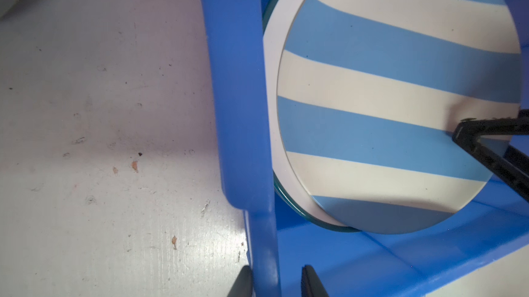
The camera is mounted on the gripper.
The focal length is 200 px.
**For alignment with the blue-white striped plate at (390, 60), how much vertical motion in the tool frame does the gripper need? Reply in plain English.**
Offset is 83 millimetres up.

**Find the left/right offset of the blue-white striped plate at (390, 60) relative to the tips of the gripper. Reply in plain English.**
Close to 85 millimetres to the right.

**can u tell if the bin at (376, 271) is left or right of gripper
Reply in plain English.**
The answer is right.

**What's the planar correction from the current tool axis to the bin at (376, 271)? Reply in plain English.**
Shift 68 millimetres to the right and 35 millimetres down.

